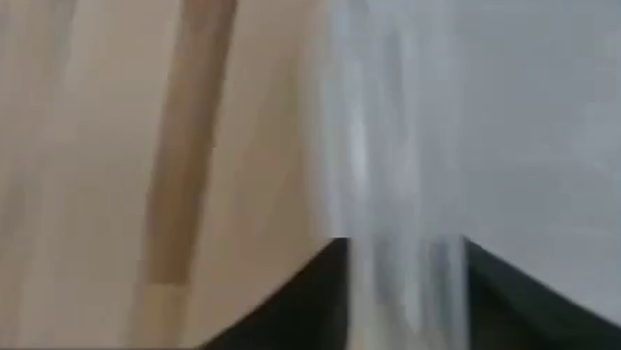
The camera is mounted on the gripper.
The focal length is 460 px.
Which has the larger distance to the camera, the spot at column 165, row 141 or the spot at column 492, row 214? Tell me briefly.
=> The farther one is the spot at column 165, row 141.
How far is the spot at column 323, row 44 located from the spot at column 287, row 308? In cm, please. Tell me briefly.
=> Somewhere around 15.0 centimeters.
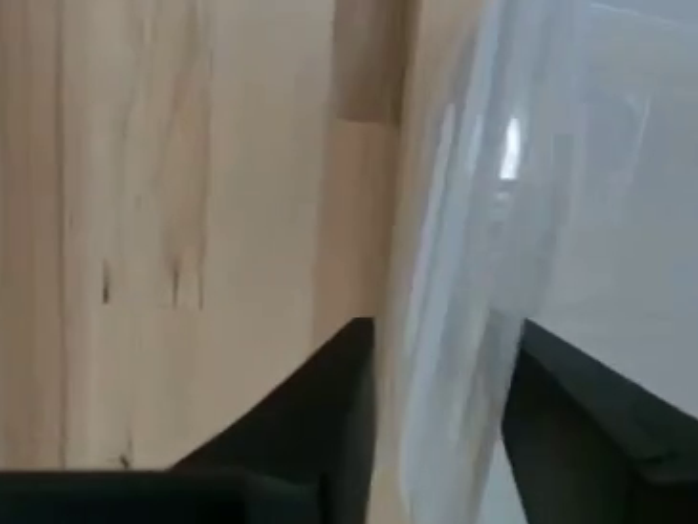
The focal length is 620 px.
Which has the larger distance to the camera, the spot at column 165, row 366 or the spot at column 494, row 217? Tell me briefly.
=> The farther one is the spot at column 165, row 366.
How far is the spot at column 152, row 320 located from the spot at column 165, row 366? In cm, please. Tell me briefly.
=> Somewhere around 2.0 centimeters.
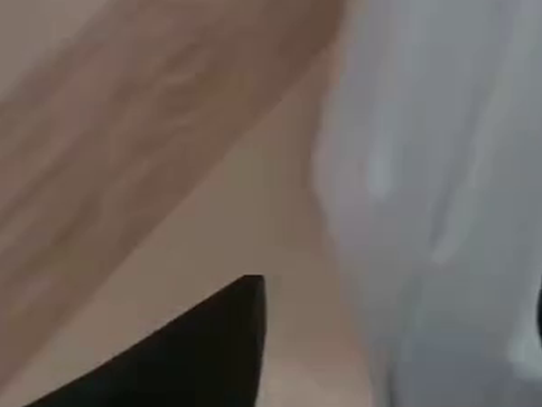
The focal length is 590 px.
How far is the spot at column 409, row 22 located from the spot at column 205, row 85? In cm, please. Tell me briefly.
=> Somewhere around 6.6 centimeters.
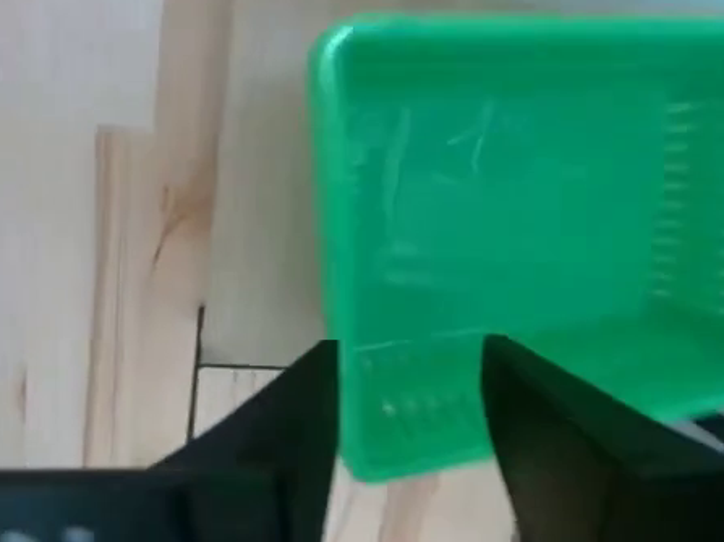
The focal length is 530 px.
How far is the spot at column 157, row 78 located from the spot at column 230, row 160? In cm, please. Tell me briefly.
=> Somewhere around 5.9 centimeters.
